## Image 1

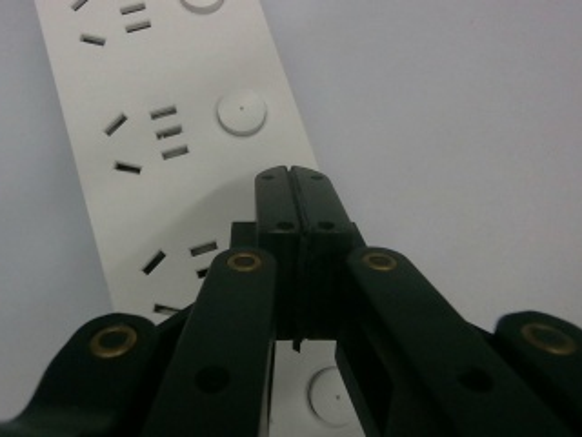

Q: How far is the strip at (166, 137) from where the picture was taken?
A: about 11.7 cm
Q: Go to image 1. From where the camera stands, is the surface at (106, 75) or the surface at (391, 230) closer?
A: the surface at (106, 75)
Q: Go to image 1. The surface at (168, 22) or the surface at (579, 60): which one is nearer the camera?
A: the surface at (168, 22)
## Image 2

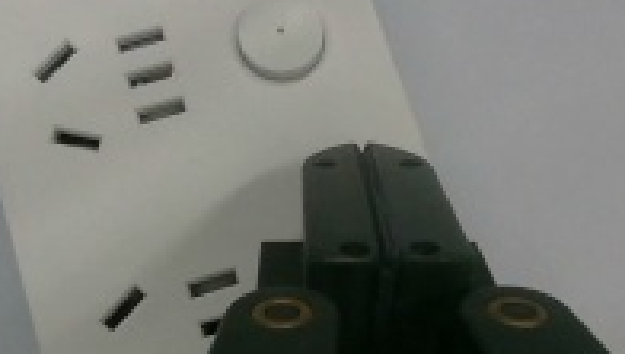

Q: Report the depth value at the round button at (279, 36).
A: about 11.9 cm
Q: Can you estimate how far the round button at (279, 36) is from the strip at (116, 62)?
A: about 2.8 cm
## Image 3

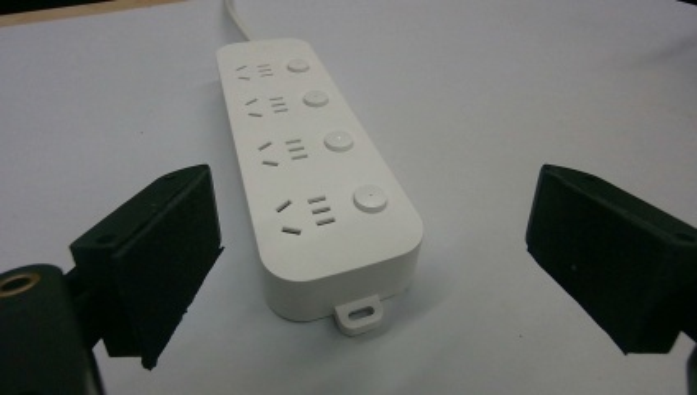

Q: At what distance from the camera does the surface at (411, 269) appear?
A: about 15.5 cm
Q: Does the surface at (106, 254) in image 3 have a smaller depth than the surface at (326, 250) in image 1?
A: yes
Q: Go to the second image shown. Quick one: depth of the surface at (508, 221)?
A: about 14.4 cm
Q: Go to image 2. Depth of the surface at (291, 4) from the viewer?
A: about 12.1 cm
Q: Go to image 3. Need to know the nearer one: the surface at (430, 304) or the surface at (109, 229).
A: the surface at (109, 229)
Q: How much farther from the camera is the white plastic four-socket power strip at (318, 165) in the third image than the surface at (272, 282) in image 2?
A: 8.3 cm
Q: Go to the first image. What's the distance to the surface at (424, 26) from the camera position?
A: about 16.9 cm
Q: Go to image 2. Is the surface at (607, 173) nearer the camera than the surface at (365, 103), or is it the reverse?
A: the surface at (365, 103)
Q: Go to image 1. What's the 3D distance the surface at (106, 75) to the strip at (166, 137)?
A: about 2.8 cm
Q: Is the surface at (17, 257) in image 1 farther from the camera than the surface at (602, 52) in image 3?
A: no
